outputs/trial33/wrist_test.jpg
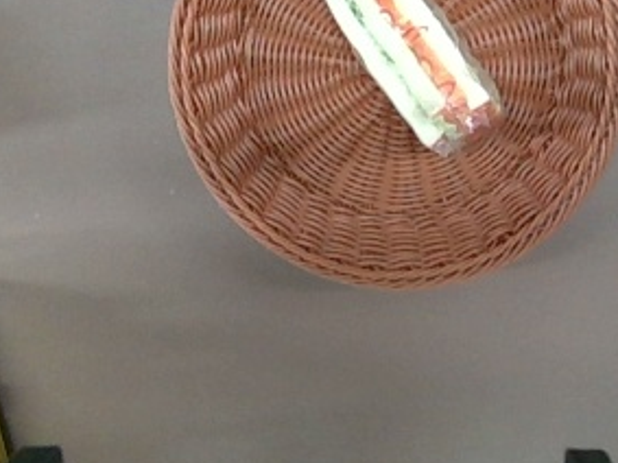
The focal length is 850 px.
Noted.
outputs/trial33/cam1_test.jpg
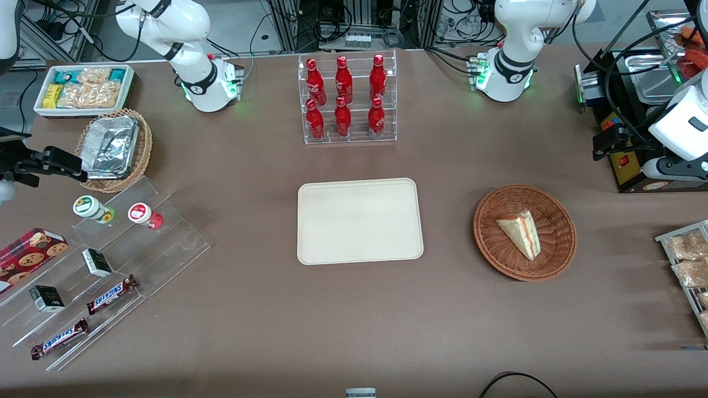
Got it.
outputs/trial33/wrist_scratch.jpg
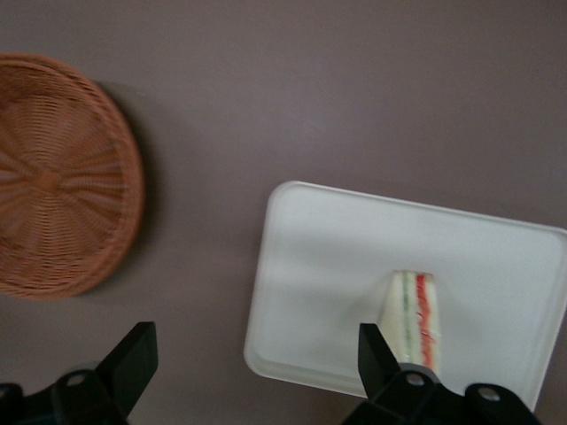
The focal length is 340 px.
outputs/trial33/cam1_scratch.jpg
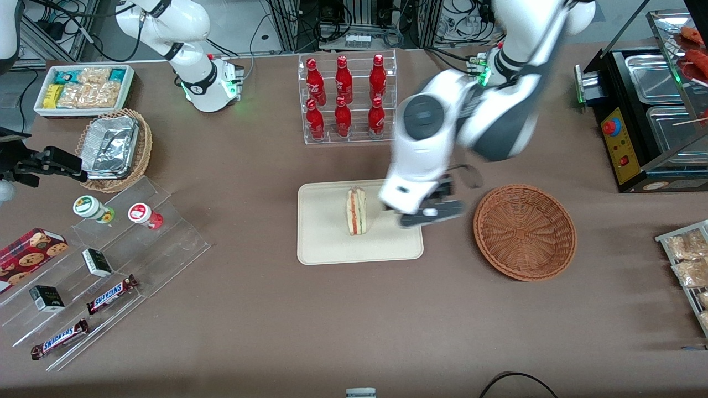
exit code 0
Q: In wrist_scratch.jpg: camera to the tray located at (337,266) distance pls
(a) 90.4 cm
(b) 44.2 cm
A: b
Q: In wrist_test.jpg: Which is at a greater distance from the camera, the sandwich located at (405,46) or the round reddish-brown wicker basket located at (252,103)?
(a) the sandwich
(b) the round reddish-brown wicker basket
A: b
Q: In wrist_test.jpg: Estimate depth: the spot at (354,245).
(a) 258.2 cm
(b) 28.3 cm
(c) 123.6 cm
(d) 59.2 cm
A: d
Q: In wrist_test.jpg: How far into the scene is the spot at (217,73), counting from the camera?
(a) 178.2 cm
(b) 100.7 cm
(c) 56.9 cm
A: c
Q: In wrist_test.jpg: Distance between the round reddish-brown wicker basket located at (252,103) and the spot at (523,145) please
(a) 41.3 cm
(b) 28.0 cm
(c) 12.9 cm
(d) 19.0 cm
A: d
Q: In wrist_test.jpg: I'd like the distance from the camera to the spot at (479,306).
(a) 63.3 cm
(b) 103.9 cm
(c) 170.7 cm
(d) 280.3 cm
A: a
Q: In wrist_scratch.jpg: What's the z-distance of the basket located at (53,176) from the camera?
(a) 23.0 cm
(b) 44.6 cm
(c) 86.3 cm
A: b
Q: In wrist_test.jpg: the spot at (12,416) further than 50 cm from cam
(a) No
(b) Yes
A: b
